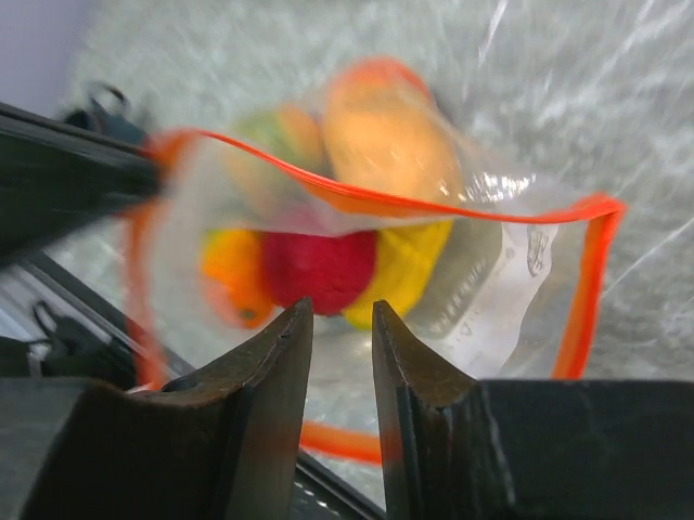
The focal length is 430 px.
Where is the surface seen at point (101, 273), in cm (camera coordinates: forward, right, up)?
(47.7, -28.7, -1.8)

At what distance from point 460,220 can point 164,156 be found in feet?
0.707

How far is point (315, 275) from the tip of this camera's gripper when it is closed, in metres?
0.087

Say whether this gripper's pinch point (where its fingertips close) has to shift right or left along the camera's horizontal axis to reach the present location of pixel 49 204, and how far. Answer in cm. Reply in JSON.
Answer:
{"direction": "left", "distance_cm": 9.2}

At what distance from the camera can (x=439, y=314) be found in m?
0.311

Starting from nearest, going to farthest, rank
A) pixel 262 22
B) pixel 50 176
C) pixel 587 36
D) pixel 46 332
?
pixel 50 176, pixel 587 36, pixel 262 22, pixel 46 332

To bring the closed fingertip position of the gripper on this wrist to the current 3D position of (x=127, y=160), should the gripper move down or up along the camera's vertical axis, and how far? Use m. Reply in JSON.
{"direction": "up", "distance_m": 0.051}

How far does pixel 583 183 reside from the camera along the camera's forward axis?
0.280m

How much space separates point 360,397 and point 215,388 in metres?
0.272

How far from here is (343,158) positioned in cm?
22.9

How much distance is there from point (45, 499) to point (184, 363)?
0.416 metres

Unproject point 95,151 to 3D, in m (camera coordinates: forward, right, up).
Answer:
(0.134, -0.083, 0.034)

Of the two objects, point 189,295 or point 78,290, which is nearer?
point 189,295

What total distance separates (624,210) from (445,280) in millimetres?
123

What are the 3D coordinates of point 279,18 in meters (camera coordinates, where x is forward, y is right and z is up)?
(0.405, -0.073, 0.229)

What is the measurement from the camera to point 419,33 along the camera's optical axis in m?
0.342

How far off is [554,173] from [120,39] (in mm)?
514

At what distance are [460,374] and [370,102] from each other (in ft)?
0.647

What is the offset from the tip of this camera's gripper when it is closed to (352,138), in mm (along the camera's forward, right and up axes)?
(80, 4, 83)

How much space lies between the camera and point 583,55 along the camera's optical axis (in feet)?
0.946

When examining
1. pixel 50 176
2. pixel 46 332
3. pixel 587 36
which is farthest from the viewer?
pixel 46 332

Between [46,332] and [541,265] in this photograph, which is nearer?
[541,265]

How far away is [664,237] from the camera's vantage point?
0.258 m

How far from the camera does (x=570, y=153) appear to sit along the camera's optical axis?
0.285 m

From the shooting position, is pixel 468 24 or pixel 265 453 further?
pixel 468 24

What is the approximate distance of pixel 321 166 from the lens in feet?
0.780

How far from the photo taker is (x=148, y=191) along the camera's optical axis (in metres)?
0.146
